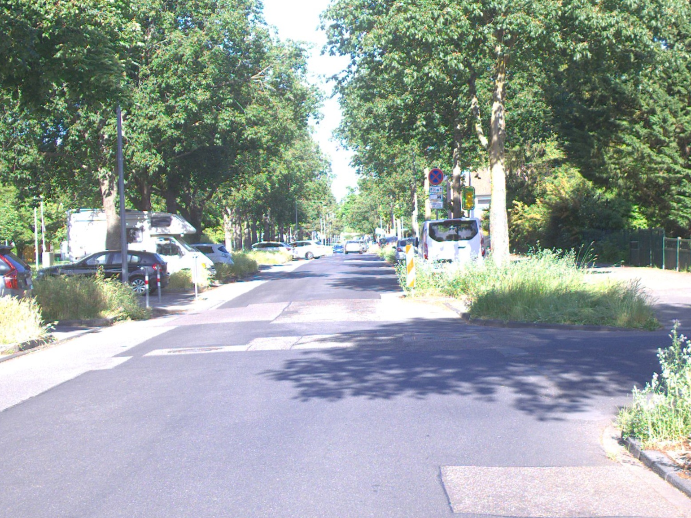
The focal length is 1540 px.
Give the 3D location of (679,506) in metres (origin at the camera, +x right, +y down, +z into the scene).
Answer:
(1.90, 1.40, 8.73)

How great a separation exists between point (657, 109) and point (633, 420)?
103 ft

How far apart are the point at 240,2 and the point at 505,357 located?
30.8m

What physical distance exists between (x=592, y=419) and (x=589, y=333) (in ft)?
33.6

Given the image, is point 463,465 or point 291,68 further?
point 291,68

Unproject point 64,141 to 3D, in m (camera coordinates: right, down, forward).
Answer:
(-10.33, -4.31, 56.59)

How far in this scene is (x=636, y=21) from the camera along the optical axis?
110ft

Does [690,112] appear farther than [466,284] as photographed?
Yes

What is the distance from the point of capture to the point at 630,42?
36.1 metres

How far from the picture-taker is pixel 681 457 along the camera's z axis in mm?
10235

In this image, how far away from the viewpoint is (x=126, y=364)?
20165mm

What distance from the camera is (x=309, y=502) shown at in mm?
8955

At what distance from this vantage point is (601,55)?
32.5 metres

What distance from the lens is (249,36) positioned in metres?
47.8

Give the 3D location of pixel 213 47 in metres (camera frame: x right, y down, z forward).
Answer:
(-4.08, -6.48, 47.50)

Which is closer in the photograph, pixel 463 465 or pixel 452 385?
pixel 463 465

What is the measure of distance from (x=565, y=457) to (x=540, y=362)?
7.00m

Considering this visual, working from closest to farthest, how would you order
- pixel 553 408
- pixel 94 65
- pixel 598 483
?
pixel 598 483 < pixel 553 408 < pixel 94 65

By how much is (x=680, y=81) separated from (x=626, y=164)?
29.3 ft

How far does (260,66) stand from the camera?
54475 millimetres

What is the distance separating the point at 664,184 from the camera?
48.4 m

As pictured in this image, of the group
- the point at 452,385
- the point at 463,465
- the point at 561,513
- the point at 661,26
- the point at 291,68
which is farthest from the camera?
the point at 291,68

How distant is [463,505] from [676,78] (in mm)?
35535
